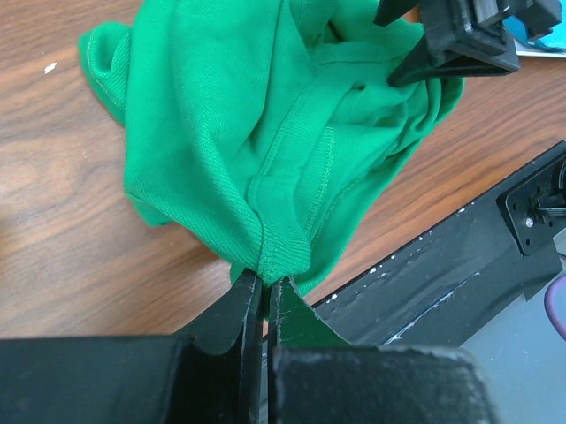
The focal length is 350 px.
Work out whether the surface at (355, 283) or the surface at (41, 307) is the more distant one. the surface at (355, 283)
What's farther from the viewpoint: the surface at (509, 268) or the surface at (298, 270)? the surface at (509, 268)
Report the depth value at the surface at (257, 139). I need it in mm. about 200 millimetres
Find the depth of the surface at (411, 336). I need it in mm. about 302 millimetres
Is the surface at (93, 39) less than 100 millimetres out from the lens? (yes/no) no
